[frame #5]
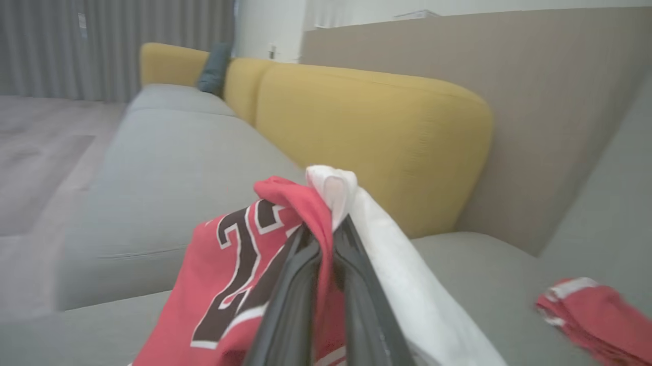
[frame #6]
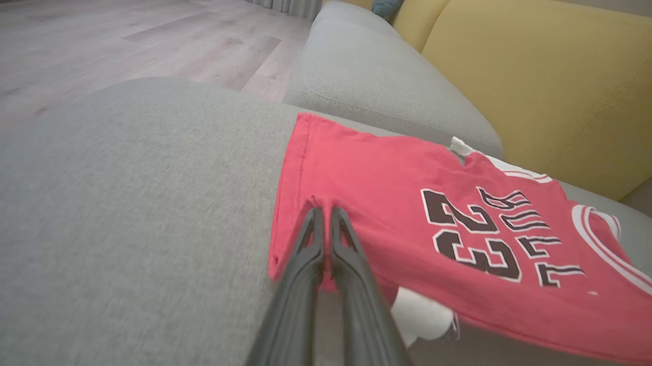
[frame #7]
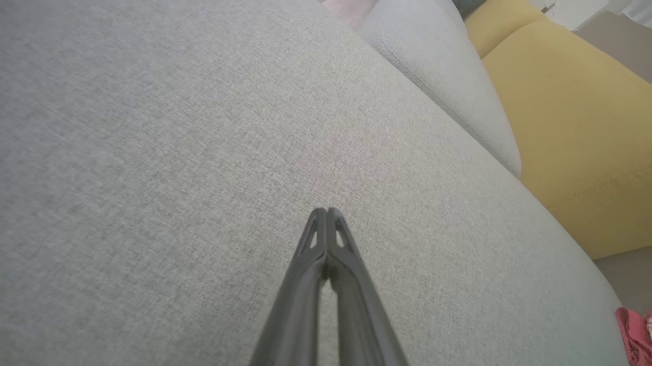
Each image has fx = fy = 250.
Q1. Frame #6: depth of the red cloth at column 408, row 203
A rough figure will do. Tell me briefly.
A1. 24 centimeters.

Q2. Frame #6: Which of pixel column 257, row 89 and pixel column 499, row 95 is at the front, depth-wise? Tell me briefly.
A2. Looks like pixel column 499, row 95.

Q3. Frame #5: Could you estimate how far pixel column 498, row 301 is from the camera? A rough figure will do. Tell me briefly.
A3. 35 centimeters or so.

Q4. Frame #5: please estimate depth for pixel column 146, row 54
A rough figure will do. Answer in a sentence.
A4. It's roughly 211 centimeters from the lens.

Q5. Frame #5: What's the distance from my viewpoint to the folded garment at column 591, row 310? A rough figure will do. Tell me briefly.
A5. Approximately 32 centimeters.

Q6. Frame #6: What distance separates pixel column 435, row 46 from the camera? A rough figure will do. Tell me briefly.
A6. Approximately 123 centimeters.

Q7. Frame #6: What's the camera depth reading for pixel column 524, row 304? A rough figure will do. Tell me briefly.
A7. Roughly 18 centimeters from the viewpoint.

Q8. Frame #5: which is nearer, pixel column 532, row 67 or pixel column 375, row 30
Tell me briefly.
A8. Pixel column 532, row 67, I think.

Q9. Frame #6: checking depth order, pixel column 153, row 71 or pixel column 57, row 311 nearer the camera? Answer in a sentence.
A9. Pixel column 57, row 311 is the nearer one.

